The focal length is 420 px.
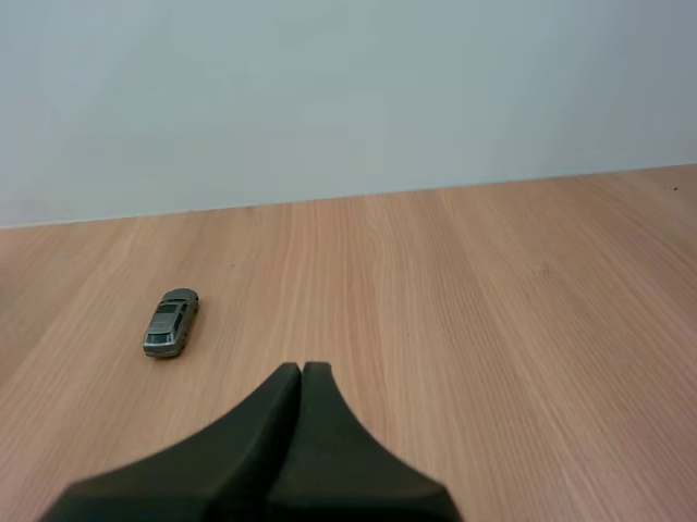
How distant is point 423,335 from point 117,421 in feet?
0.67

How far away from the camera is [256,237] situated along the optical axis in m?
0.42

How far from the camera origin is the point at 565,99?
42.4cm

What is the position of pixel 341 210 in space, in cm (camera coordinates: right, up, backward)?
(-1.0, 5.9, -45.6)

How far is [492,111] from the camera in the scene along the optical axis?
0.43 meters

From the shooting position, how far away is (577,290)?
0.32 m

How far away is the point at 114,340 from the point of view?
1.043 ft

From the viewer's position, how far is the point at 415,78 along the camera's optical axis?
410 mm

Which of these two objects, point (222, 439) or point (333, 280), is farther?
point (333, 280)

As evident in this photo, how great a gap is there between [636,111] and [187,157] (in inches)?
18.57

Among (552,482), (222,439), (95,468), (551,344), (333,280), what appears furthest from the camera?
(333,280)

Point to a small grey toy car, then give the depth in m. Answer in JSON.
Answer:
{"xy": [170, 322], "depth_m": 0.297}

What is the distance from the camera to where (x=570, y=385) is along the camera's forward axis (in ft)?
0.82

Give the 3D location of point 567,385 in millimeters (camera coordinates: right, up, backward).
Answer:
(129, -72, -249)

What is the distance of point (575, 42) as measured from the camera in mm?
393

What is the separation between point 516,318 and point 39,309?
0.39 metres

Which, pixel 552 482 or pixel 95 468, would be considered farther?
pixel 95 468

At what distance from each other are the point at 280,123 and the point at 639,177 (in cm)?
39.0
